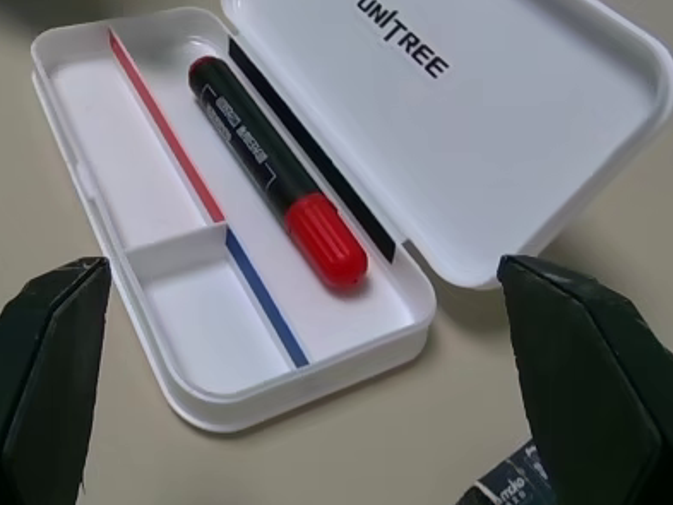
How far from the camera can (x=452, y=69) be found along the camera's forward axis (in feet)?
0.768

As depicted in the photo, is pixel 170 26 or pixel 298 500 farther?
pixel 170 26

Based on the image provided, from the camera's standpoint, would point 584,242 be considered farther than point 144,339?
Yes

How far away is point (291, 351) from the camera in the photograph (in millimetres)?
201

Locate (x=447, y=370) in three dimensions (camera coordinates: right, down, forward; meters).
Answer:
(0.033, 0.036, 0.211)

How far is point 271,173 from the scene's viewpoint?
0.786 ft

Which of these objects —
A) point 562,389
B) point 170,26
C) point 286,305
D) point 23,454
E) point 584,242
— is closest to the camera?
point 23,454

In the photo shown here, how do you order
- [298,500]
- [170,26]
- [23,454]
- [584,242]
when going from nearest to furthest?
1. [23,454]
2. [298,500]
3. [584,242]
4. [170,26]

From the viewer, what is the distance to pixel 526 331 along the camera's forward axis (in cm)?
11.5

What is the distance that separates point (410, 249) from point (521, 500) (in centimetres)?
9.7

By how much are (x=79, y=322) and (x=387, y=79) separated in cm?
18.0

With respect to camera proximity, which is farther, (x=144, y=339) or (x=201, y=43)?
(x=201, y=43)

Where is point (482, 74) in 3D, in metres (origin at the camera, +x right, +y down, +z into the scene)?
(0.047, -0.059, 0.226)

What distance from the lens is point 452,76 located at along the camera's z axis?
23.4 centimetres

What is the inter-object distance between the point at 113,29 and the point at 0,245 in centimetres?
12.5

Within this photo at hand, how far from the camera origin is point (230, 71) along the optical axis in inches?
10.96

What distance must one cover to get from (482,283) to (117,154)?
143 millimetres

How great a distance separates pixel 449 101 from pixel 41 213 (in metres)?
0.147

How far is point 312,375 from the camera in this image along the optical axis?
7.39 inches

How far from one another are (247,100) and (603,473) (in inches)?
8.21

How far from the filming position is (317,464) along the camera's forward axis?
0.602 ft

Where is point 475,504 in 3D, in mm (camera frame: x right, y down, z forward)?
(33, 61, 168)

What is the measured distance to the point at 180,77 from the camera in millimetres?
289
